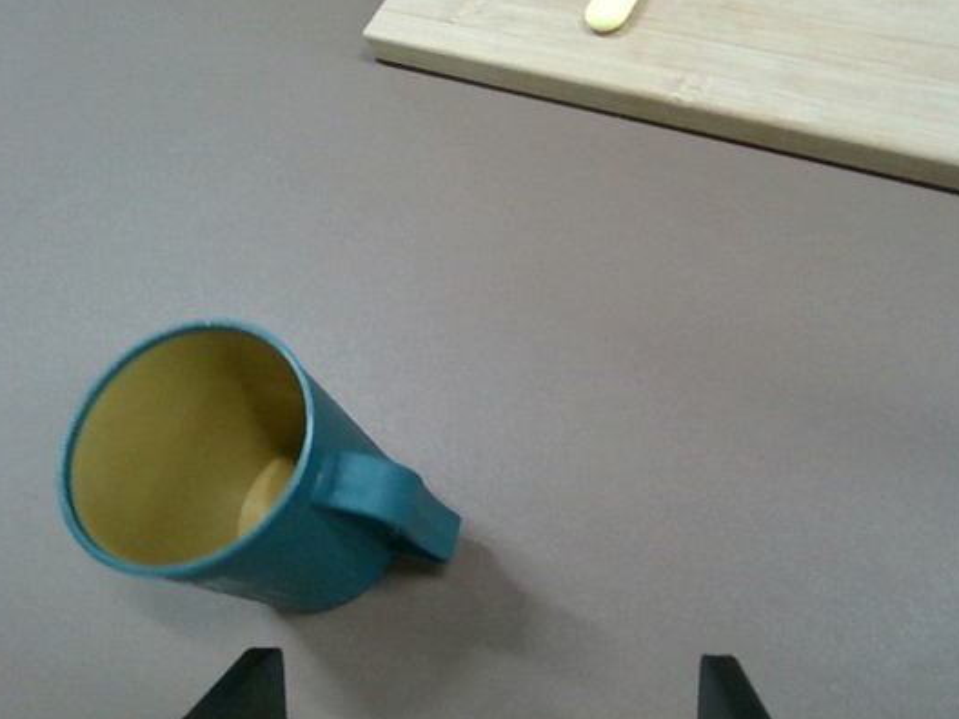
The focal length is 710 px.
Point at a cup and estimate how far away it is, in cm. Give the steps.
Pixel: (215, 472)
Endpoints: (107, 371), (344, 602)
Size in the image = √((344 − 107)² + (602 − 371)²) = 331 px
Physical size ≈ 11.4 cm
Depth = focal length × physical size / size in the image = 710 × 11.4 / 331 = 24.5 cm
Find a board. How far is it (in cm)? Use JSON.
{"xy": [905, 82], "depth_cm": 31.6}
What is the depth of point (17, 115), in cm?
43.1
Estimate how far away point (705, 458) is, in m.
0.28
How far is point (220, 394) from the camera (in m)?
0.26
